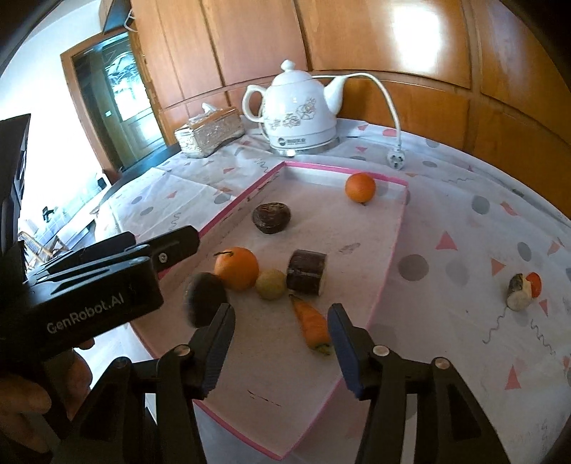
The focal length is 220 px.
Query: Seen from the camera, is the motion left or right when the hand shifts sideways from where the dark round fruit at (x=270, y=218) is to where the round red-orange fruit at (x=359, y=186) is?
Result: Right.
Query: When swapping the dark round fruit at (x=270, y=218) and the round red-orange fruit at (x=359, y=186), which object travels toward the right of the frame: the dark round fruit at (x=270, y=218) or the round red-orange fruit at (x=359, y=186)?
Result: The dark round fruit.
